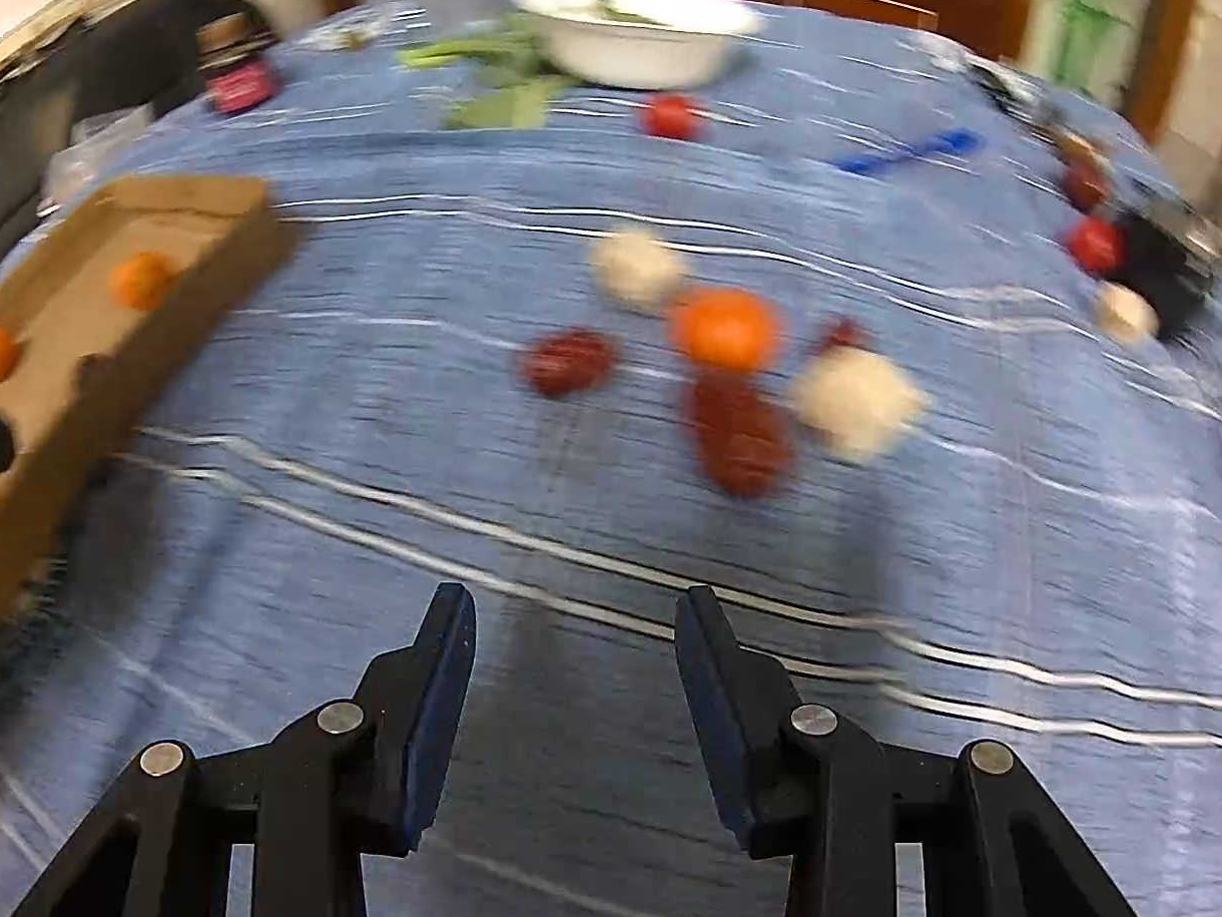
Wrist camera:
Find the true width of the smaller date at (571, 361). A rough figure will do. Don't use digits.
twenty millimetres

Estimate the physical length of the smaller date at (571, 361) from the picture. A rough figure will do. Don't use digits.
thirty-one millimetres

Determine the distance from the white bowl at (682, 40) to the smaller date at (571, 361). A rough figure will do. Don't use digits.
two hundred thirty-three millimetres

